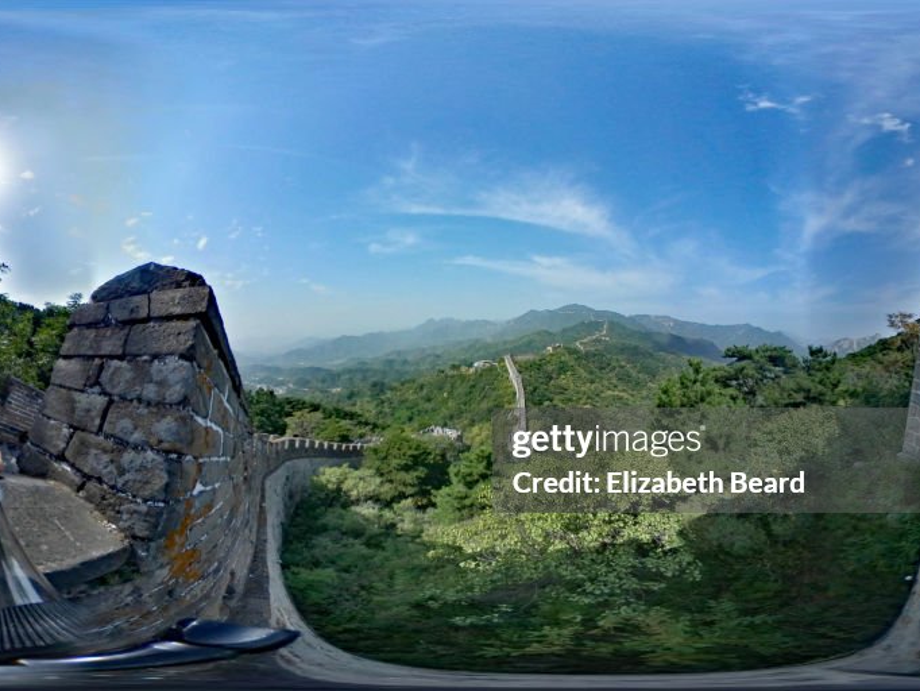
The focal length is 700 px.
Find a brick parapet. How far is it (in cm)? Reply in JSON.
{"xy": [161, 443], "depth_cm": 324.0}
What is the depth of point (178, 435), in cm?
326.3
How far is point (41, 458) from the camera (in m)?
3.332
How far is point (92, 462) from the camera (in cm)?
324.5
